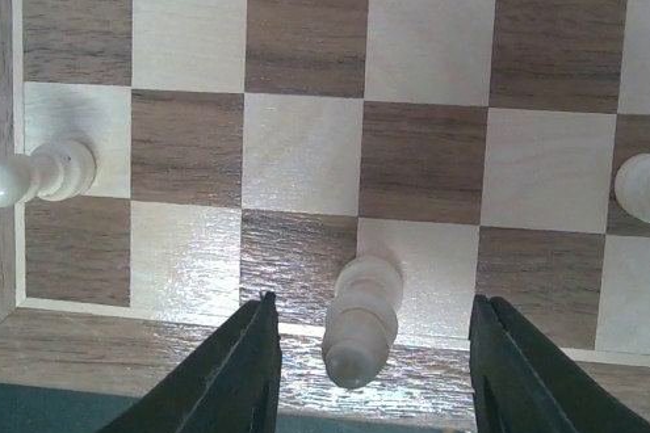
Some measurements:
[request] Left or right: which way must the jaws travel to line up with the board at (431, 42)?
(1) right (2) left
[reply] 1
[request] if the hand moves 3cm straight ahead, does it still fall short of the board at (431, 42)
(1) No (2) Yes
[reply] 2
[request] How far above or below the gripper's pointing line is the board at (431, 42) in the wrist camera image?
(1) up 4.0cm (2) down 4.0cm
[reply] 1
